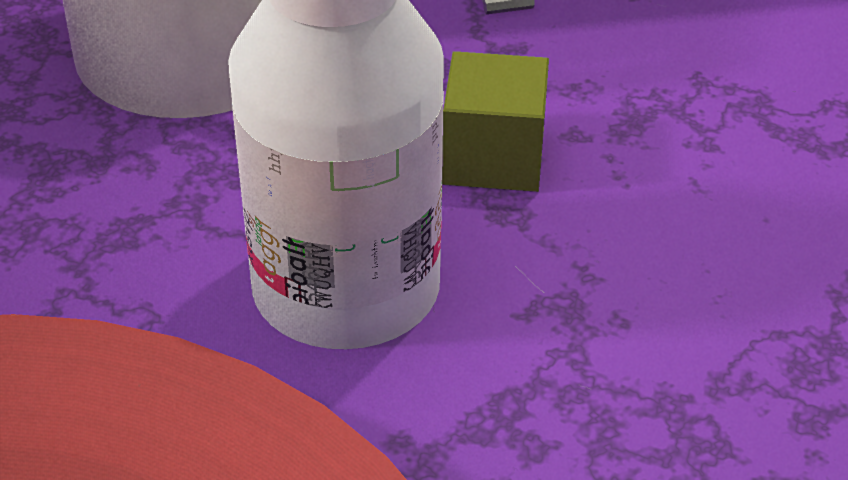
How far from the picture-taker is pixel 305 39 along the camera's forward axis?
1.098 ft

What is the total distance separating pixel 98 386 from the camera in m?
0.356

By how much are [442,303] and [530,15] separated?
0.136 m

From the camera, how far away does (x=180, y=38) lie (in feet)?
1.436

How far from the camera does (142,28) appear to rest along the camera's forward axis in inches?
17.15

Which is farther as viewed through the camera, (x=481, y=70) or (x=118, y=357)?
(x=481, y=70)

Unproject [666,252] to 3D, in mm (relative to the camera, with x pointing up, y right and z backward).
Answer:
(-3, 67, -415)

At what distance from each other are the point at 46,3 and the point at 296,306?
0.179 meters

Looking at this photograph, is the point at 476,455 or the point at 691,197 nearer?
the point at 476,455

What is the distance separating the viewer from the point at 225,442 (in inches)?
13.60

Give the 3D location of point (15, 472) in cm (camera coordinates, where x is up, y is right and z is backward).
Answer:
(-5.4, -9.4, -34.8)

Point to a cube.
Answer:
[494,121]

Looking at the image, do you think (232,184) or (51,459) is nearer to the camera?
(51,459)

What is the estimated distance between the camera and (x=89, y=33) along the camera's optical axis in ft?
1.468

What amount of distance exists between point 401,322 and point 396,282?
1.6 centimetres

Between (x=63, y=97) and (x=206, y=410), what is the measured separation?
15.4 cm

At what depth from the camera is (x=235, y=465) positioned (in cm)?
34.2

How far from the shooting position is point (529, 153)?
1.388ft
